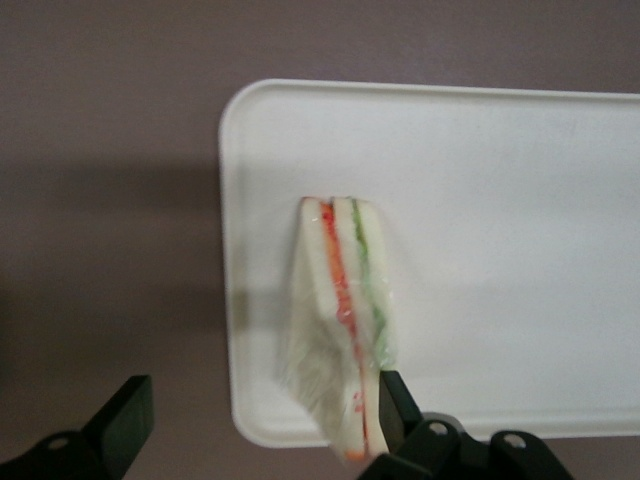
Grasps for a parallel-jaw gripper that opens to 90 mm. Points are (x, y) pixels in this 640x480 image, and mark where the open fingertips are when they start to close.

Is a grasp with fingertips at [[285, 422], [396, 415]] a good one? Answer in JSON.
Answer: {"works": true}

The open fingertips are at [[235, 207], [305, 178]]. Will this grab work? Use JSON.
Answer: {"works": false, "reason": "misses"}

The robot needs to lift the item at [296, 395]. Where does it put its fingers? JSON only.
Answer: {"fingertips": [[298, 411], [381, 381]]}

